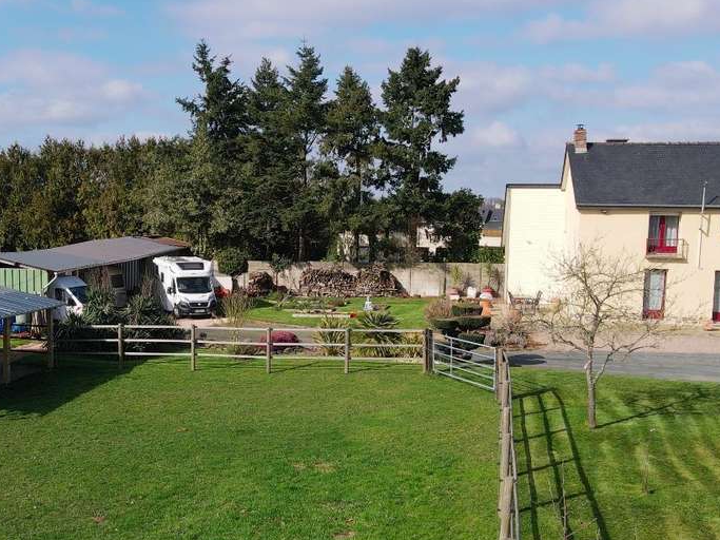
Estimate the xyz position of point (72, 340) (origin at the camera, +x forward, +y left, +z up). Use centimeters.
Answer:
(2207, 860, -209)

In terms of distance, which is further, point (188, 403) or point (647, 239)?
point (647, 239)

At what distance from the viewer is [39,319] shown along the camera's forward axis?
2549cm

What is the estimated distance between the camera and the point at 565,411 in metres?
16.8

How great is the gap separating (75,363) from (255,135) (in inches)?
1137

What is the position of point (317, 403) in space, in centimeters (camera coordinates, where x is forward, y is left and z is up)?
(1700, 95, -296)

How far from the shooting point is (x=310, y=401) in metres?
17.2

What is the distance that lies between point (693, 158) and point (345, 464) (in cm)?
2791

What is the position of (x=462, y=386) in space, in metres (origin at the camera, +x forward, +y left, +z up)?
(18.95, -2.42, -2.81)

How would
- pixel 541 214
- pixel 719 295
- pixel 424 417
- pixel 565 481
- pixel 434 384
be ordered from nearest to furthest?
1. pixel 565 481
2. pixel 424 417
3. pixel 434 384
4. pixel 719 295
5. pixel 541 214

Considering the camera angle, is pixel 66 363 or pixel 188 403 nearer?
pixel 188 403

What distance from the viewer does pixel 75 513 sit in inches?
393

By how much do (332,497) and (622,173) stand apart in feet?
89.8

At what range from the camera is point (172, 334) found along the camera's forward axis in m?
24.2

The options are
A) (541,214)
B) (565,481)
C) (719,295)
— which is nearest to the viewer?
(565,481)

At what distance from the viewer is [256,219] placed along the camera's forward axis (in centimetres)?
4404

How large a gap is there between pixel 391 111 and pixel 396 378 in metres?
27.4

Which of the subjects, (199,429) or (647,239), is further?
(647,239)

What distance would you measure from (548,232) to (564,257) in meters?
4.75

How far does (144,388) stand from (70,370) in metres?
3.48

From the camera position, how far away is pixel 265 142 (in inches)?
1840

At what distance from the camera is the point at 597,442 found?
1462 cm

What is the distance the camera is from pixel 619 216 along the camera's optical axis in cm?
3314
